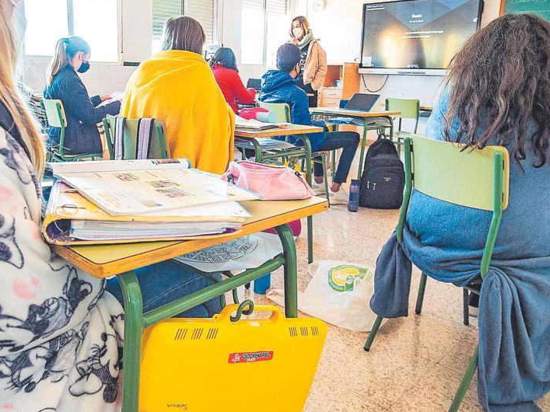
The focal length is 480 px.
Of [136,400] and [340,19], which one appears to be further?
[340,19]

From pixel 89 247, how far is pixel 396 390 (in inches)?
47.3

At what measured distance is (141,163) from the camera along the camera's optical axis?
996mm

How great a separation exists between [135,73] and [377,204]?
7.15 ft

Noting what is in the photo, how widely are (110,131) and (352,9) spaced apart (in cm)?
569

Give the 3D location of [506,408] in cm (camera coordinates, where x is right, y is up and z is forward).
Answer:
(67, -59, 148)

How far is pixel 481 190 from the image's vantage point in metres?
1.33

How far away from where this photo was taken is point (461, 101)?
1464 mm

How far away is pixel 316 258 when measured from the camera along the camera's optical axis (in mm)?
2572

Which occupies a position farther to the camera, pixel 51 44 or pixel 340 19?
pixel 340 19

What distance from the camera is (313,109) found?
4.24 meters

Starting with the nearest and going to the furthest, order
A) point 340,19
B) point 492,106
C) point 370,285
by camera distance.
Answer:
point 492,106
point 370,285
point 340,19

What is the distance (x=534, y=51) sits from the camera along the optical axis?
141cm

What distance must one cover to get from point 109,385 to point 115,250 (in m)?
0.30

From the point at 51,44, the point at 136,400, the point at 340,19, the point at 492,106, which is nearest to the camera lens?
the point at 136,400

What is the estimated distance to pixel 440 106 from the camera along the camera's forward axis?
1.58m

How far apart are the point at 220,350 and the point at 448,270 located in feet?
3.07

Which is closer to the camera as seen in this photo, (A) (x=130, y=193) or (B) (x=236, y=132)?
(A) (x=130, y=193)

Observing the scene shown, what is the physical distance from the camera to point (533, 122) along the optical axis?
1.36m

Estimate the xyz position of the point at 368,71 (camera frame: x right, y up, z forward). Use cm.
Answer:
(133, 195, 694)

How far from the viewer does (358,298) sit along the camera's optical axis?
1.98 metres

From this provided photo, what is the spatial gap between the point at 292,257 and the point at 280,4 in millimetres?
7452

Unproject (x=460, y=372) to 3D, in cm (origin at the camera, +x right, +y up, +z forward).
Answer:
(62, -56, 168)
